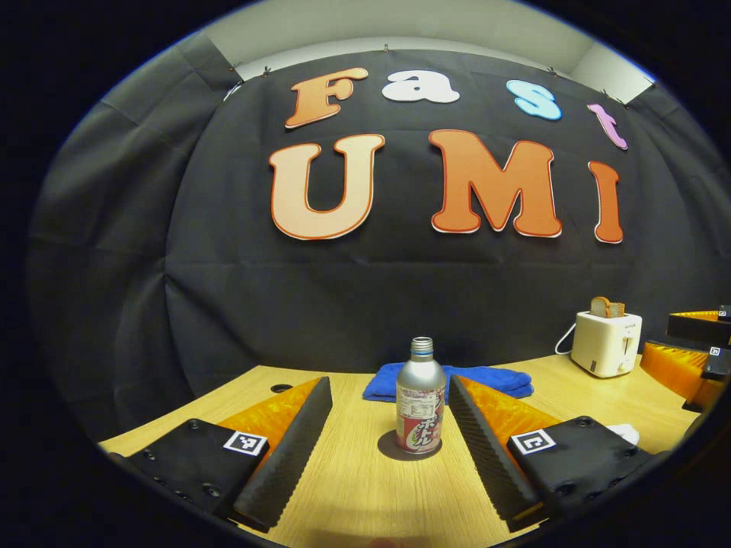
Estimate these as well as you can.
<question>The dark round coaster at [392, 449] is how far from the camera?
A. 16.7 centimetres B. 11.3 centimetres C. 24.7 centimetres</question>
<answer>C. 24.7 centimetres</answer>
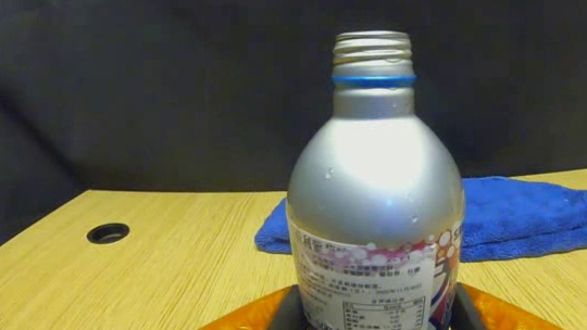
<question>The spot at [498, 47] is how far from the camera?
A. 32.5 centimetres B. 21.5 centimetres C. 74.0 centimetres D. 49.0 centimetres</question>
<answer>A. 32.5 centimetres</answer>
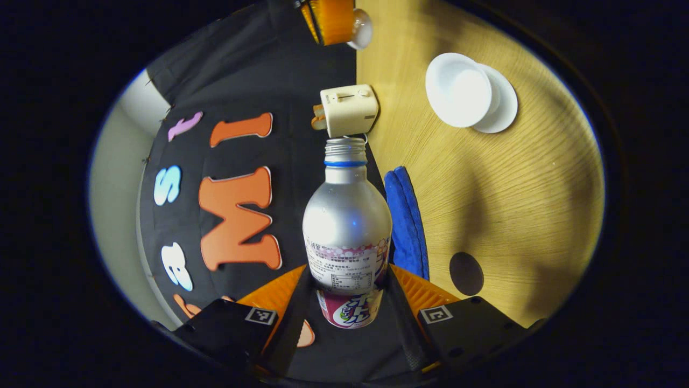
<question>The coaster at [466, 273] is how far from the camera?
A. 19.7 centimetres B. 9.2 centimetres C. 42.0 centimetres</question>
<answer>A. 19.7 centimetres</answer>
